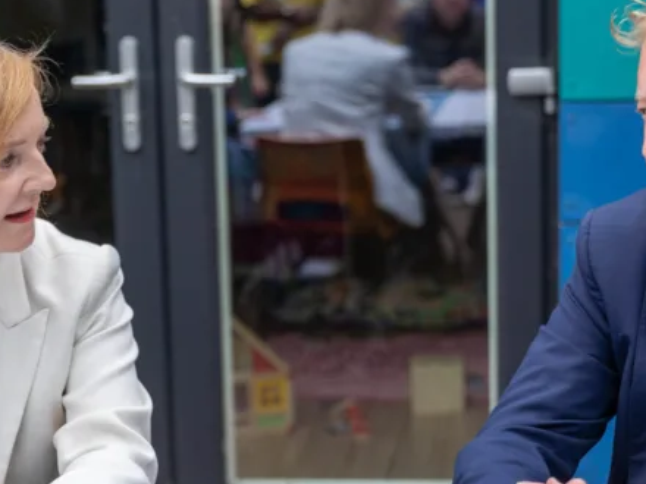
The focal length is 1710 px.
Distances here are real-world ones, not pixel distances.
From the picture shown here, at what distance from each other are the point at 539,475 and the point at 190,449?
86.5 inches

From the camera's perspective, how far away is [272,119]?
4168 millimetres

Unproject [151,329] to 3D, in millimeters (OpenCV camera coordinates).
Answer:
(-416, 212, 4144)

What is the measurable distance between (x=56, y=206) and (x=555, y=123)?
51.7 inches

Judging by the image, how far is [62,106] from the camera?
429 cm

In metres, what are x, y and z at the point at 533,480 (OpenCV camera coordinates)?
(0.26, 0.29, 2.08)

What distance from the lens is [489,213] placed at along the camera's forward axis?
408 cm

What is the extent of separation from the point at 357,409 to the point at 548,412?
2.23 m

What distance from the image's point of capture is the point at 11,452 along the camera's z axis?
7.37 ft

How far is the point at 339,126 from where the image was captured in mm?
4186

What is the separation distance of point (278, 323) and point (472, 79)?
31.1 inches

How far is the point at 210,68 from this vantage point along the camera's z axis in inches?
161

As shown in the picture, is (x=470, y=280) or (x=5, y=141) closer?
(x=5, y=141)

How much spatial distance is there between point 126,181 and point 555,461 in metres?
2.10

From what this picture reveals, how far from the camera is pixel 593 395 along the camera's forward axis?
2.23m

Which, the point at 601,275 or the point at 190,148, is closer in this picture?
the point at 601,275

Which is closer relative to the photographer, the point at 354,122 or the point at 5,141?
the point at 5,141

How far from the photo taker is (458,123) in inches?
161

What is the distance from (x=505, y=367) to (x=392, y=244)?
0.43 metres

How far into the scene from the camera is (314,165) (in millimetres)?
4211

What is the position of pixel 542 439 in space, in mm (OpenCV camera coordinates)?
(284, 256, 2206)
